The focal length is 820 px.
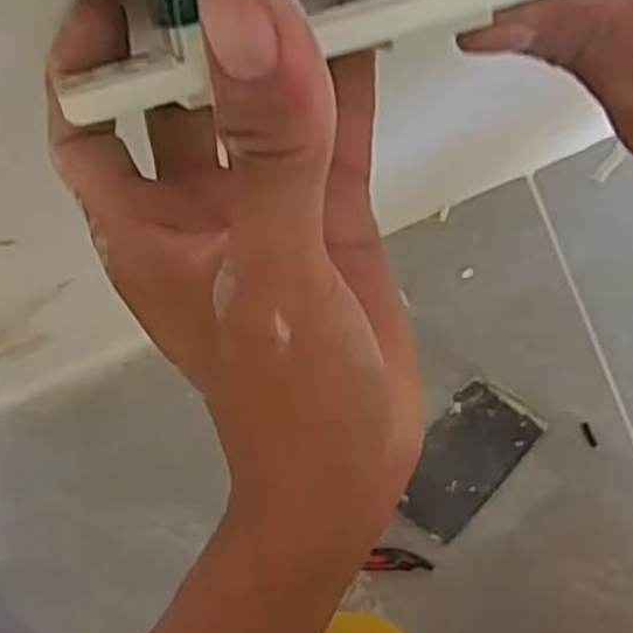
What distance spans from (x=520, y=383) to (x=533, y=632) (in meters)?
0.193

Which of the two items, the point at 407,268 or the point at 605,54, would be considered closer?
the point at 605,54

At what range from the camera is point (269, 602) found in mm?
206

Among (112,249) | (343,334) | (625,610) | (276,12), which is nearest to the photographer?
(276,12)

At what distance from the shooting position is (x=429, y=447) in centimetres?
63.7

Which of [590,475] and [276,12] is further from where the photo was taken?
[590,475]

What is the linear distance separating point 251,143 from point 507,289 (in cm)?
52.9

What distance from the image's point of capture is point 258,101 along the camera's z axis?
15.4cm

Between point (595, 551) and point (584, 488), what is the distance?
0.049m

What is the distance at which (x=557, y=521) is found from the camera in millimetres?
635

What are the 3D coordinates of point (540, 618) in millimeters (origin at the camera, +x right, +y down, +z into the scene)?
(173, 234, 626)

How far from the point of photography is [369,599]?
0.625 metres

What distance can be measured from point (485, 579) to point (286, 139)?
0.545 m

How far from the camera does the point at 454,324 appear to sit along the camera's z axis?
666 millimetres

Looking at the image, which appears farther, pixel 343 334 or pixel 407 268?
pixel 407 268

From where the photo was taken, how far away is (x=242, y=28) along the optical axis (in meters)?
0.147

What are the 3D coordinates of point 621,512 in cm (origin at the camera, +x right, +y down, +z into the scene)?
(23.1, 15.2, 63.7)

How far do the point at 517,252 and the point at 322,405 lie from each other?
510 mm

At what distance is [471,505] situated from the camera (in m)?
0.633

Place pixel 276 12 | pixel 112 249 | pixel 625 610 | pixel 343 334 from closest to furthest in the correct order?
pixel 276 12, pixel 343 334, pixel 112 249, pixel 625 610

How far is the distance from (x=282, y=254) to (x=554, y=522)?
1.756ft

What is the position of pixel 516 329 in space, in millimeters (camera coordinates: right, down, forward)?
(152, 15, 661)

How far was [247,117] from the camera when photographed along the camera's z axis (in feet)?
0.512
